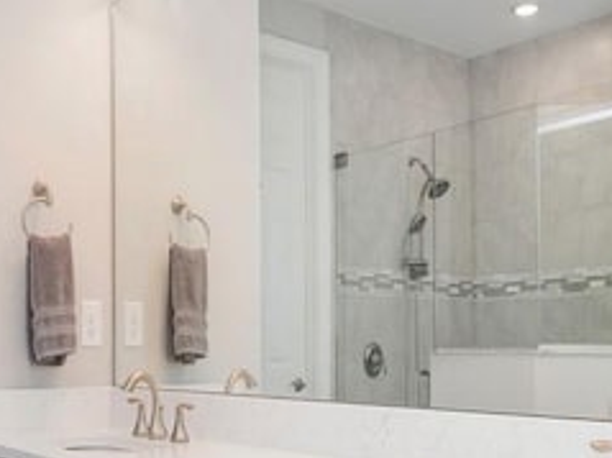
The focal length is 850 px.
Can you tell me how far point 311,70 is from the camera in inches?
74.2

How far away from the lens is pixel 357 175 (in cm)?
175

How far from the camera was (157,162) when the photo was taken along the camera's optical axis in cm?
222

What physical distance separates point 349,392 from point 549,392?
0.43m

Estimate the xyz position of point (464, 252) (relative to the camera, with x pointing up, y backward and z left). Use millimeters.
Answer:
(-45, -1522, -268)

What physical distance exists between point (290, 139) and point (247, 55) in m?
0.28

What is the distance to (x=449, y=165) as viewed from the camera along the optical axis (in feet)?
5.11

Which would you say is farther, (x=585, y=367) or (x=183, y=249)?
(x=183, y=249)

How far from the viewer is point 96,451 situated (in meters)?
1.75

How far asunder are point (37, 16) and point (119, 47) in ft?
0.80

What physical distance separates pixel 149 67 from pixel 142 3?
17cm

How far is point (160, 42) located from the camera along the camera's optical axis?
2.27 meters

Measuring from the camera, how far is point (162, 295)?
7.19 feet

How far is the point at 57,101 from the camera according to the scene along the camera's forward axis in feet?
7.28

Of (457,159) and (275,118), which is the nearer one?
(457,159)

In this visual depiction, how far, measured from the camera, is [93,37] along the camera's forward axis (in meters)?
2.33

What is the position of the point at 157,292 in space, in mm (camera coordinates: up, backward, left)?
(-169, -2200, 394)

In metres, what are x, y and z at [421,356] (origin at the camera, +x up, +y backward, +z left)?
(-0.23, -1.56, -0.20)

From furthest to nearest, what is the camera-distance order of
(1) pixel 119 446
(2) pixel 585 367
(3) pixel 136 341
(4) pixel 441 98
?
(3) pixel 136 341 → (1) pixel 119 446 → (4) pixel 441 98 → (2) pixel 585 367

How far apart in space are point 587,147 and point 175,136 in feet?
3.72

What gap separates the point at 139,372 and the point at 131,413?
5.2 inches

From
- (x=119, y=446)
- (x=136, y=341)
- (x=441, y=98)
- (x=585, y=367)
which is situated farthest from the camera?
(x=136, y=341)
